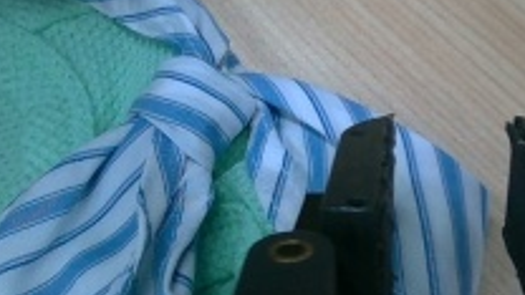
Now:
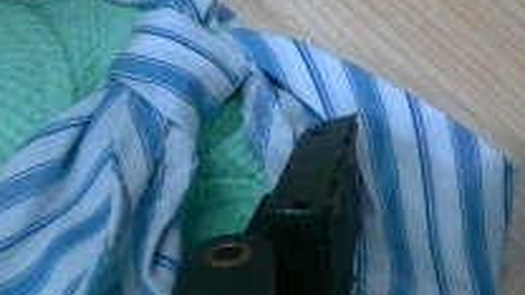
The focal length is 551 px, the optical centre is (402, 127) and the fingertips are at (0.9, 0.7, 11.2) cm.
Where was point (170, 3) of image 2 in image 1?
[195, 52]
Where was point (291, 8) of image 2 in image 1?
[283, 56]
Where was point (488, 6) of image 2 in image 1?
[457, 58]
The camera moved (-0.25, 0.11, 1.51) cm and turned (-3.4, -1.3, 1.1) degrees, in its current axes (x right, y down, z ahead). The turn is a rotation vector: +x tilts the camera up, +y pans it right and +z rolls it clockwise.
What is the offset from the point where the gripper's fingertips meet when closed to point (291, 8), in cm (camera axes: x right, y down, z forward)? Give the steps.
Same point in image 1: (283, 56)
Lens distortion: small
With the camera's turn undone = (283, 56) rotated by (3.4, 1.3, -1.1) degrees = (293, 25)
Disparity in y = 25 - 8 = 17 px
Pixels from centre = 25 - 127 = -102 px
Depth = (focal length * move down - pixels from centre * move ahead) / disparity = (551 * 0.11 - (-102) * 1.51) / 17 = (60.61 - (-154.02)) / 17 = 214.63 / 17 = 12.6 cm
Right of the camera = (x - centre x) * depth / focal length = (291 - 402) * 12.6 / 551 = -2.5 cm
Down from the camera = (y - centre y) * depth / focal length = (8 - 127) * 12.6 / 551 = -2.7 cm
From the fingertips = (right, down, depth) - fingertips = (-2.5, -2.7, 12.6) - (0.9, 0.7, 11.2) = (-3.4, -3.4, 1.4) cm
Would closing now pinch that exact spot? no
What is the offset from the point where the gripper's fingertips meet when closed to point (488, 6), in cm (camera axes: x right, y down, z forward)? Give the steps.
Same point in image 1: (457, 58)
Lens distortion: small
With the camera's turn undone = (457, 58) rotated by (3.4, 1.3, -1.1) degrees = (469, 23)
Disparity in x = 469 - 488 = -19 px
Pixels from centre = 469 - 402 = 67 px
Depth = (focal length * move right - pixels from centre * move ahead) / disparity = (551 * (-0.25) - 67 * 1.51) / (-19) = (-137.75 - 101.17) / (-19) = -238.92 / (-19) = 12.6 cm
Right of the camera = (x - centre x) * depth / focal length = (488 - 402) * 12.6 / 551 = 2.0 cm
Down from the camera = (y - centre y) * depth / focal length = (6 - 127) * 12.6 / 551 = -2.8 cm
From the fingertips = (right, down, depth) - fingertips = (2.0, -2.8, 12.6) - (0.9, 0.7, 11.2) = (1.1, -3.5, 1.4) cm
Would closing now pinch that exact spot? no
